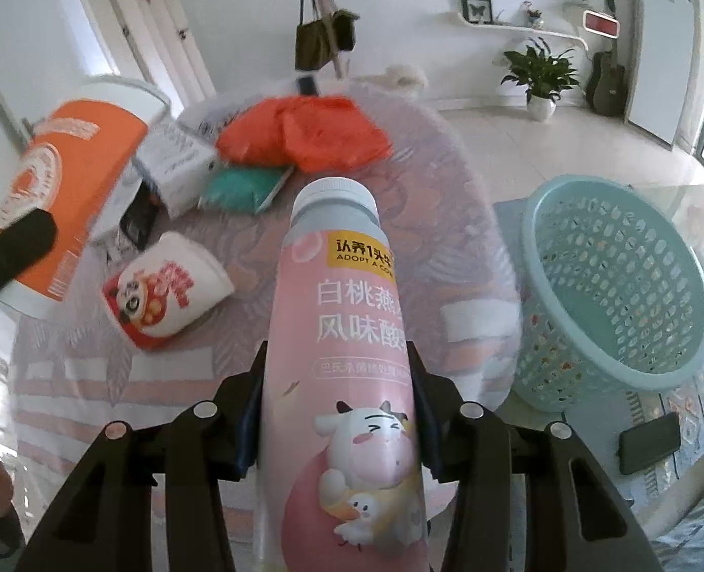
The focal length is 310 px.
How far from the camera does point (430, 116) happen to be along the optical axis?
24.7 cm

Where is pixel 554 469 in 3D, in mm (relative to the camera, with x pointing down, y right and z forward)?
(43, 48, 52)

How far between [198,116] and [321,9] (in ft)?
4.17

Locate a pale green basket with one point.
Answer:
[615, 291]

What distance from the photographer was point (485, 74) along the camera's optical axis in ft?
4.73

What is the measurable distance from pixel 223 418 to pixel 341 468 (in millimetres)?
33

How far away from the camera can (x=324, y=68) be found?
1327mm

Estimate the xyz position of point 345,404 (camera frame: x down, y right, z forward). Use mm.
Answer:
(30, -1, 74)

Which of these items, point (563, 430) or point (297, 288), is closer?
point (563, 430)

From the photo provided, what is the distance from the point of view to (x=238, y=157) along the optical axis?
0.20 metres

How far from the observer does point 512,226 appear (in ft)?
1.90

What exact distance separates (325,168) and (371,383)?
13.2cm

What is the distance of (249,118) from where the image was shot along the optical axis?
0.657 feet

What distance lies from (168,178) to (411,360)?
0.20m

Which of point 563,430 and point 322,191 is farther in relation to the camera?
point 322,191

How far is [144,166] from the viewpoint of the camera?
18.8 cm

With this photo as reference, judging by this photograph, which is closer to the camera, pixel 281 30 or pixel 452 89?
pixel 281 30

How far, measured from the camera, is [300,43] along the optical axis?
3.468 feet

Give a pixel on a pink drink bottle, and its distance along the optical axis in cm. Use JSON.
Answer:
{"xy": [341, 351], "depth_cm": 8.4}
